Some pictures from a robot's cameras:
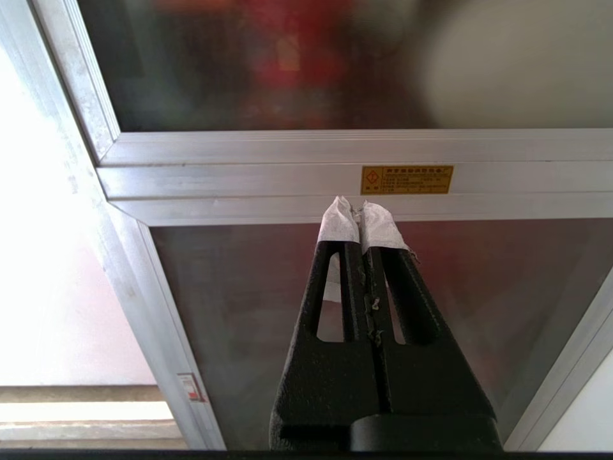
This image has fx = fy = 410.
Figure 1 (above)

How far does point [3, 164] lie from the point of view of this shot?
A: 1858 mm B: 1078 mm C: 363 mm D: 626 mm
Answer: D
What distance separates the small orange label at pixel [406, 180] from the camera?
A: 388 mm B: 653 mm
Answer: A
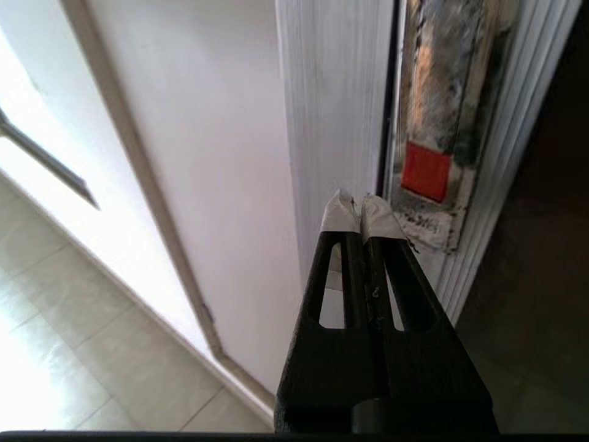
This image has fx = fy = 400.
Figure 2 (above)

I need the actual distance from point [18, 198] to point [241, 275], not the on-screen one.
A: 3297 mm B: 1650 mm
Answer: B
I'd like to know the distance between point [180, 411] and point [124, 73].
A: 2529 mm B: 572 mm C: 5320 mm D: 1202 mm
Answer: D
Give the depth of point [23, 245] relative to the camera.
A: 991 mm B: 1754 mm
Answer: B
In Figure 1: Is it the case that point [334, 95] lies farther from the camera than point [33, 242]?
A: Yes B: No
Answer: B
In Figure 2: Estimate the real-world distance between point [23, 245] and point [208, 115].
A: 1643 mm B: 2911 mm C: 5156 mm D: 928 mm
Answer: A
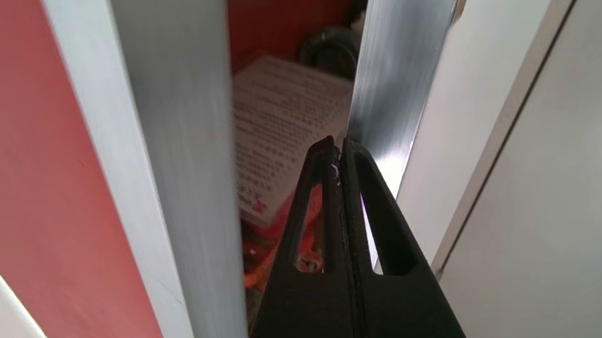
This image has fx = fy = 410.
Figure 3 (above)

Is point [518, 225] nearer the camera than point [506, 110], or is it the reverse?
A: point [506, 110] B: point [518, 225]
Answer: A
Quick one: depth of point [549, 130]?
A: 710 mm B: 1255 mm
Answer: A
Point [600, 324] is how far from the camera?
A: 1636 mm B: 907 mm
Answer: B
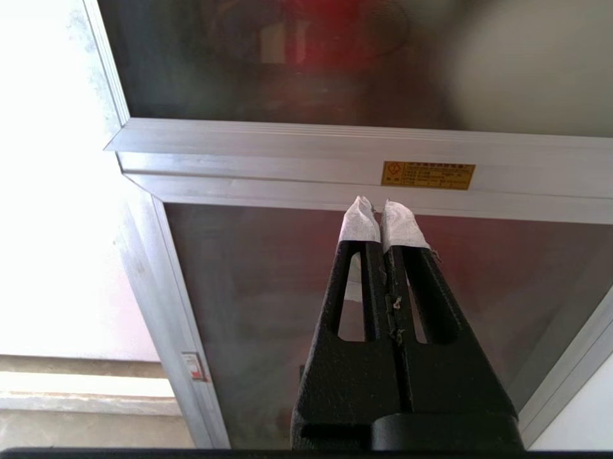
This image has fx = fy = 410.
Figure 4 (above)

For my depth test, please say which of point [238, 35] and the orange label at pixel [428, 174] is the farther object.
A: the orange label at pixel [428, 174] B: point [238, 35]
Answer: A
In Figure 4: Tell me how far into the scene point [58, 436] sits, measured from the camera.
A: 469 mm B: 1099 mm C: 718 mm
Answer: B
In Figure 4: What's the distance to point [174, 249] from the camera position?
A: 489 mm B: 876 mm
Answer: A
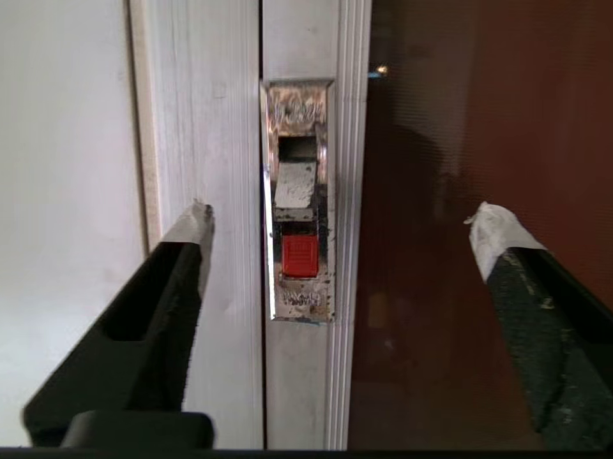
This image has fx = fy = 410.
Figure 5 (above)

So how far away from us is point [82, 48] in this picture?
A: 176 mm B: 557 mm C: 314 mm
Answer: C
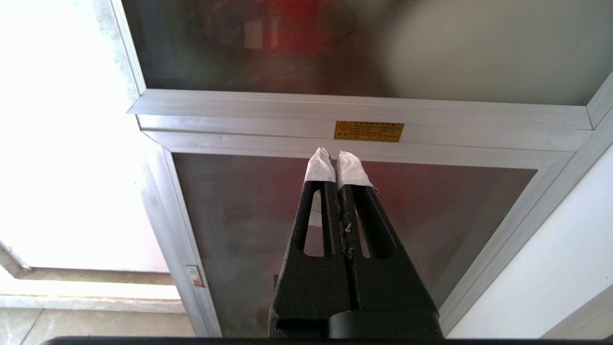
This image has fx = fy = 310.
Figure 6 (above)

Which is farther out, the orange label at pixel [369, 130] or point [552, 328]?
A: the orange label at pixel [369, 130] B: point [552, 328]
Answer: B
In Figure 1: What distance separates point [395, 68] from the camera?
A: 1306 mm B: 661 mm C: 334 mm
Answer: C
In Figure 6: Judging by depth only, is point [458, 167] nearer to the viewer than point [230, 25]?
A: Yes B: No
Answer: B
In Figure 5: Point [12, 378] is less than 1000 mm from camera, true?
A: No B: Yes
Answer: B
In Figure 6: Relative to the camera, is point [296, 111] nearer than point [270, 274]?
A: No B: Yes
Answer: B
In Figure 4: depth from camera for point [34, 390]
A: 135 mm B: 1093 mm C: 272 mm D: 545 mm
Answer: B
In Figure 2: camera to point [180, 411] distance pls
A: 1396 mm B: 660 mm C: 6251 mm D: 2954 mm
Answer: A
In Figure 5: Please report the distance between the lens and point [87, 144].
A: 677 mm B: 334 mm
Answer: B
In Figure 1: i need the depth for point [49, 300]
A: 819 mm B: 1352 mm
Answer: A
